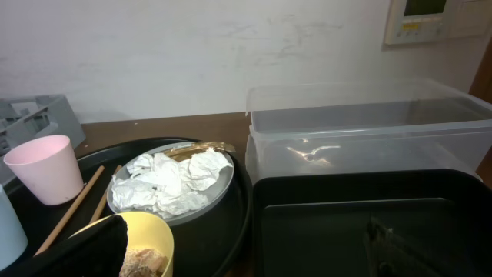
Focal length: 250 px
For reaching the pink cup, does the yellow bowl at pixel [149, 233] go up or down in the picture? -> up
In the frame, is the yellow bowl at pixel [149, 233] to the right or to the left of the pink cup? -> right
